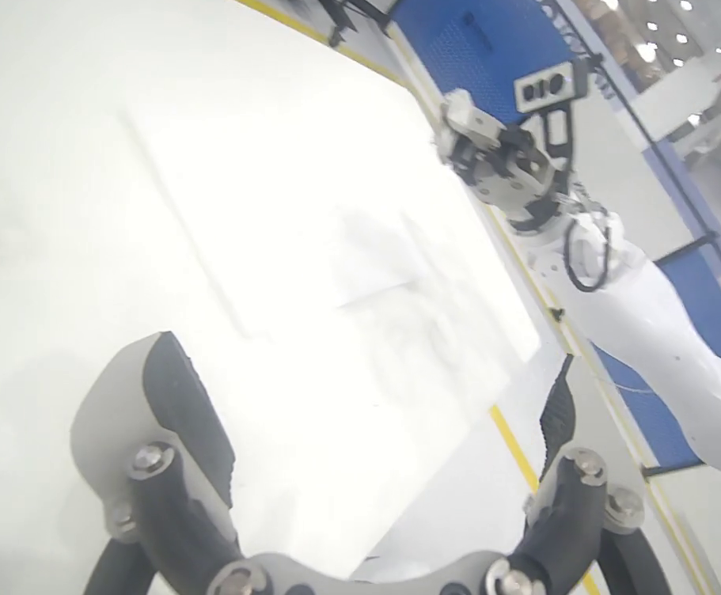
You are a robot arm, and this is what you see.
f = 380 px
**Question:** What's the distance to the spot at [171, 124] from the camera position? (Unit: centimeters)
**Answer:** That's 33 cm.

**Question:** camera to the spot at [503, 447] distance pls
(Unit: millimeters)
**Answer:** Close to 1810 mm.

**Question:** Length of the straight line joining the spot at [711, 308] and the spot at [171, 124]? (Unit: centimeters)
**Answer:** Roughly 321 cm in a straight line.

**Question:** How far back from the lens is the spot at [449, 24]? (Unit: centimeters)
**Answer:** Close to 309 cm.

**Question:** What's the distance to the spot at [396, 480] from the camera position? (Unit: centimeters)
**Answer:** Close to 32 cm.

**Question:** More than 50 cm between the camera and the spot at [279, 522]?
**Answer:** no

